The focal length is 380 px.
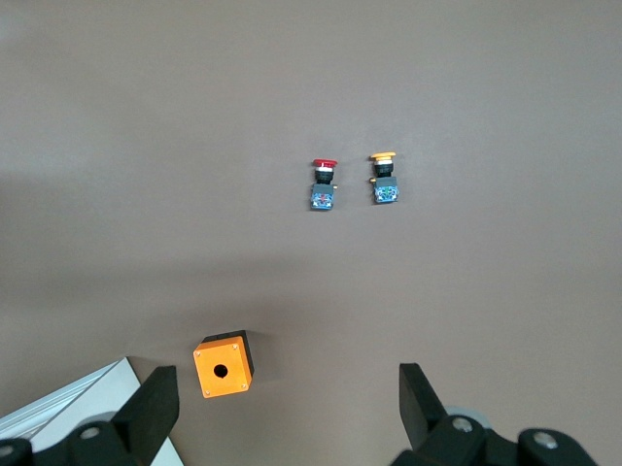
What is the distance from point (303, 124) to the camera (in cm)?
59.9

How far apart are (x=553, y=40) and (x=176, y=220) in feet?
2.177

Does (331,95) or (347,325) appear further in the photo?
(347,325)

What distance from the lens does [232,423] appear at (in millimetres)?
652

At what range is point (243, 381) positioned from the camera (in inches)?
22.74

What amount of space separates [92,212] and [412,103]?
54.9 centimetres

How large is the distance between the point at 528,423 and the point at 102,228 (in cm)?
79.9

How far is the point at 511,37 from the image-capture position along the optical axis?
1.908 feet

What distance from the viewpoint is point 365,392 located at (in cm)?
64.4

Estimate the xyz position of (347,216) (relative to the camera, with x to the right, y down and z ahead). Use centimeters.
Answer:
(5.6, -3.0, 61.3)

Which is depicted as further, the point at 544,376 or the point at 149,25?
the point at 544,376

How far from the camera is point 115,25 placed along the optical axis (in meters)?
0.587

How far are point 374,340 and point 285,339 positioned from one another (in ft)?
0.495

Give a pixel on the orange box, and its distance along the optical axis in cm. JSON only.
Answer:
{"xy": [223, 363], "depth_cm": 57.2}

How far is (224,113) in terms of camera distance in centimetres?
59.9

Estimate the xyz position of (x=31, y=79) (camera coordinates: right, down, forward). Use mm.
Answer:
(-451, -249, 596)

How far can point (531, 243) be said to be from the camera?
24.19 inches

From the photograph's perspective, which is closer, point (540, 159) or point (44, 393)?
point (540, 159)
